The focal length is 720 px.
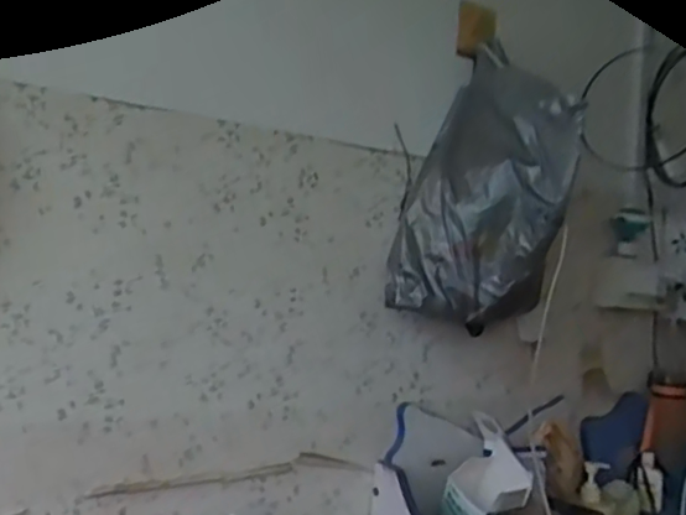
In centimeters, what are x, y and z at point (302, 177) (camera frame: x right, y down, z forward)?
(-5.2, -10.3, 92.4)

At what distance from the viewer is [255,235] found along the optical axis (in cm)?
88.7

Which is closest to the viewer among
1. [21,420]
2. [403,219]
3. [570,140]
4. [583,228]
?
[21,420]

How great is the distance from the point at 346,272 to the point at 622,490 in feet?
2.124

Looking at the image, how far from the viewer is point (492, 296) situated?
3.067 feet

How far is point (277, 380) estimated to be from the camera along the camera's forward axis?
903mm

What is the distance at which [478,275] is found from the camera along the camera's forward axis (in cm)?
92.4

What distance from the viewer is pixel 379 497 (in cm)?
97.7

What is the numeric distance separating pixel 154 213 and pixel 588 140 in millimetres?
768

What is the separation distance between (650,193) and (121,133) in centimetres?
93.7

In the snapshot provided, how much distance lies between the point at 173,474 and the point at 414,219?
43.6cm

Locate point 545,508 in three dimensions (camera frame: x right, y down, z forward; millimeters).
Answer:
(275, 341, 972)

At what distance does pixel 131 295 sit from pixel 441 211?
1.318ft

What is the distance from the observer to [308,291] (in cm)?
93.2

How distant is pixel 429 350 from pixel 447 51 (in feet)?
1.521

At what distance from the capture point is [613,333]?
124.7cm

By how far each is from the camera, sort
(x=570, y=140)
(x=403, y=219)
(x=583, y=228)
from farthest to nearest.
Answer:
(x=583, y=228) > (x=403, y=219) > (x=570, y=140)

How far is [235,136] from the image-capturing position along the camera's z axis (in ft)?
2.857

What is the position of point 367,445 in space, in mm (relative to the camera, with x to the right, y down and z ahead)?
(33, 256, 977)

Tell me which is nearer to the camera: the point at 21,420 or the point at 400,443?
the point at 21,420

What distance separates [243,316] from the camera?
2.883ft

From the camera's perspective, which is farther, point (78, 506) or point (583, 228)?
point (583, 228)

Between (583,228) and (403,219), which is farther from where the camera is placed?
(583,228)
